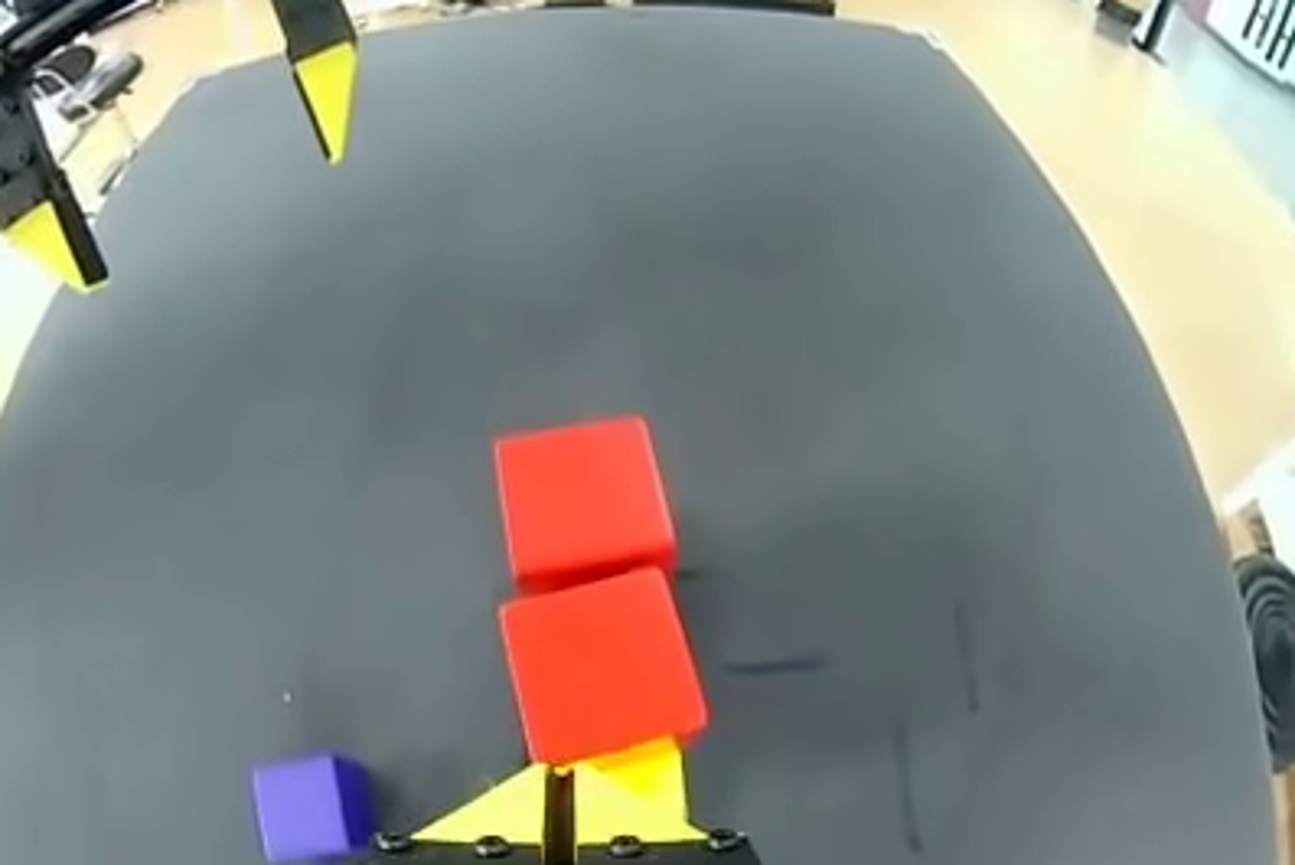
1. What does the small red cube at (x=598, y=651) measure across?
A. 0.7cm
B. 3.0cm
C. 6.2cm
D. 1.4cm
B
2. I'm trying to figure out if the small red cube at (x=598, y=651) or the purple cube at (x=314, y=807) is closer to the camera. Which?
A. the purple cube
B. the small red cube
B
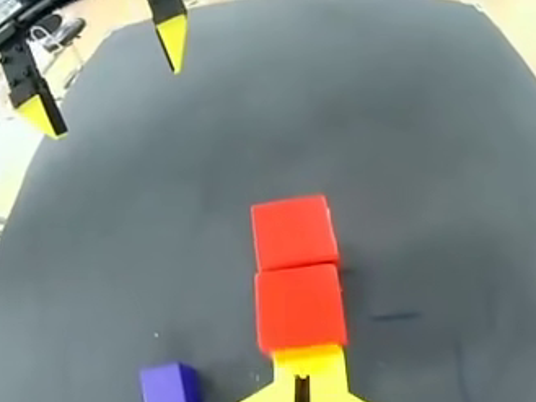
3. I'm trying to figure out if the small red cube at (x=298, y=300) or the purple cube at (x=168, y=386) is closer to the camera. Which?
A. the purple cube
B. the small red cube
B
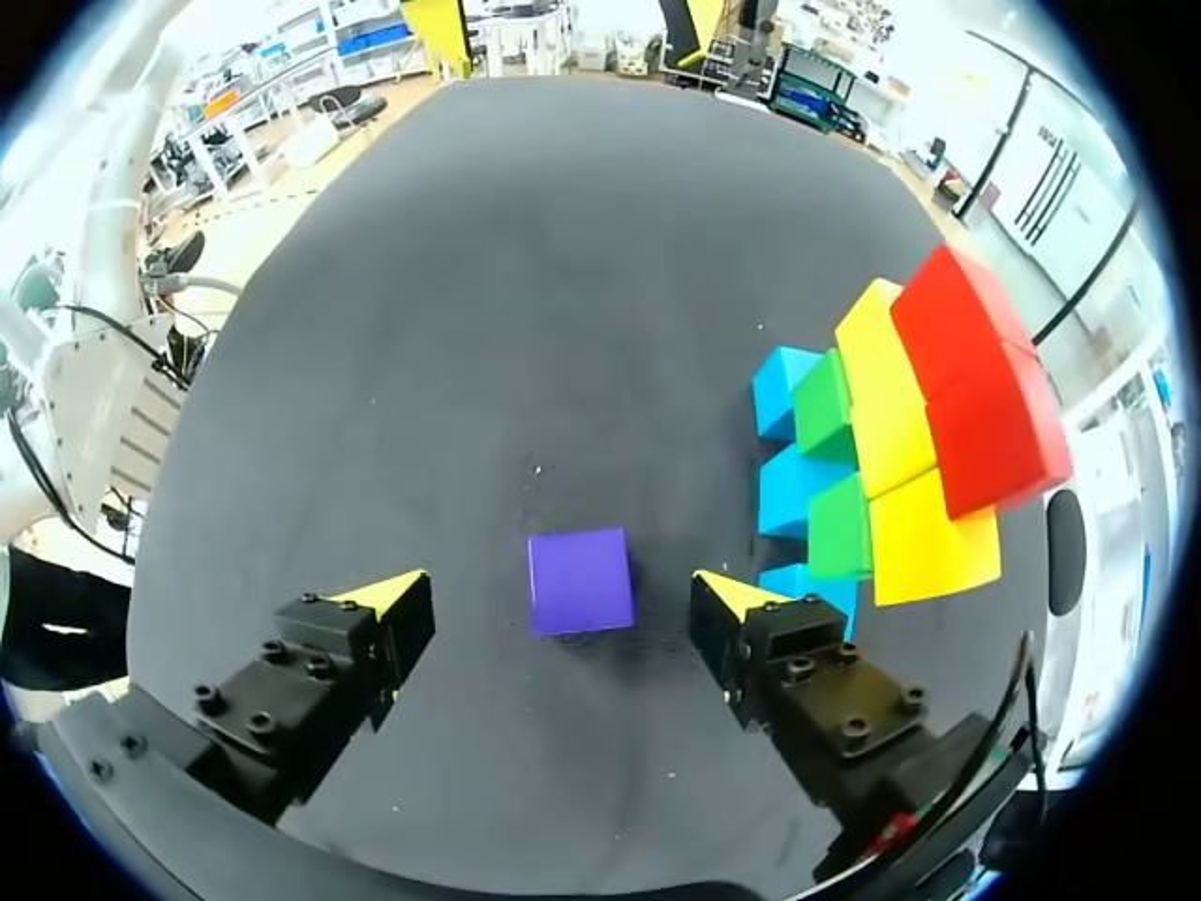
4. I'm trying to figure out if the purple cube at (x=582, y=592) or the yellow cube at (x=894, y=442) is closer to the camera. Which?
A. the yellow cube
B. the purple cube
A
